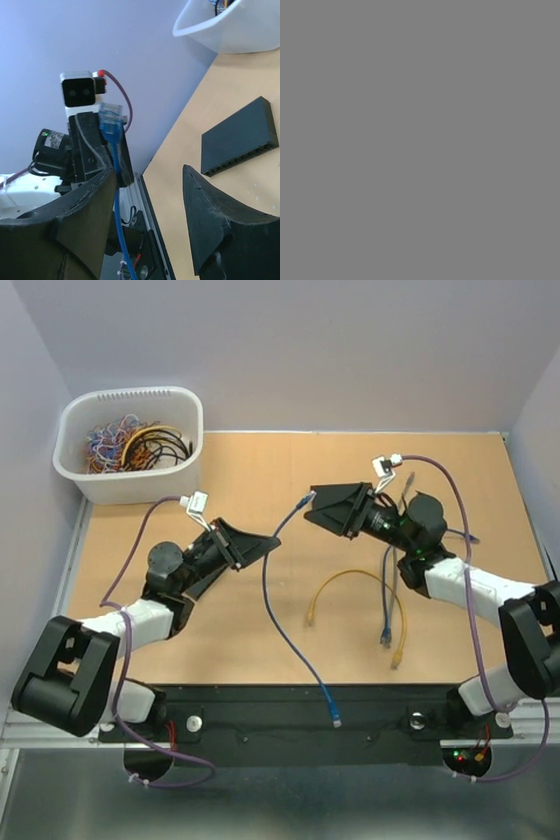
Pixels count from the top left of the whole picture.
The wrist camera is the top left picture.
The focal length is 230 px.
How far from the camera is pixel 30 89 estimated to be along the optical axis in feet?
2.236

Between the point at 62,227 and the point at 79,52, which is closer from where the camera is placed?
the point at 62,227

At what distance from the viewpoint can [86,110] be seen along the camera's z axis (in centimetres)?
31.9

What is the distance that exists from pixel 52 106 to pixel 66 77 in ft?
1.472

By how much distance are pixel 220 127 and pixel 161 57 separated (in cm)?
34.1

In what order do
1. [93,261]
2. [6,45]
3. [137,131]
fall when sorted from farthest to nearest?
[137,131] → [6,45] → [93,261]

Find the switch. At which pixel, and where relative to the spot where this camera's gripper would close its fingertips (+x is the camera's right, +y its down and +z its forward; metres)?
[240, 140], offset (0.172, -0.019, 0.246)

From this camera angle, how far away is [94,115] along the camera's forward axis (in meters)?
0.290

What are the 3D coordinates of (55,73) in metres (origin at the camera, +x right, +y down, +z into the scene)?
(-0.240, -0.189, 0.676)

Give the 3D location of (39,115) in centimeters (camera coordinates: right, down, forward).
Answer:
(-30.0, -7.4, 71.1)

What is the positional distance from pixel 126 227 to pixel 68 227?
0.531m

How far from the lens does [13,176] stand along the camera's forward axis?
435mm

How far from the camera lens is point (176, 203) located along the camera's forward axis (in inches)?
20.89

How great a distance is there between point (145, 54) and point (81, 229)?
0.671 m

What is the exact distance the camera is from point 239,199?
1.227 feet

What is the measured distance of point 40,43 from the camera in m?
0.642

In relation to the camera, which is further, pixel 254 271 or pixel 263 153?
pixel 263 153

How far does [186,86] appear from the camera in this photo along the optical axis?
29.17 inches
